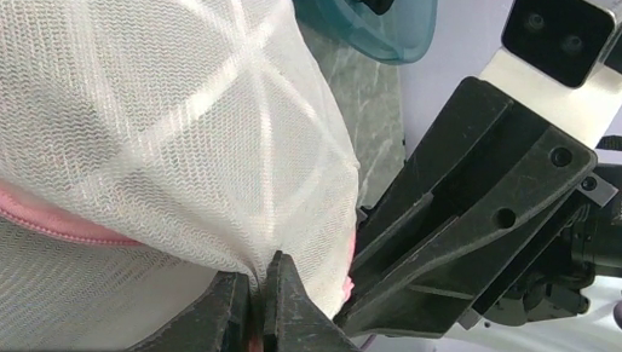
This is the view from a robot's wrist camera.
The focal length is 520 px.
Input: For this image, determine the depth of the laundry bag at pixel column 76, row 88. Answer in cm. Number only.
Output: 9.7
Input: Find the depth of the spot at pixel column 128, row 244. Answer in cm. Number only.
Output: 11.6
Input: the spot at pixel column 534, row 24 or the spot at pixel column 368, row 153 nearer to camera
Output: spot at pixel column 534, row 24
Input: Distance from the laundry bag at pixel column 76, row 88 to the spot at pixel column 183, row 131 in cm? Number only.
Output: 2.3
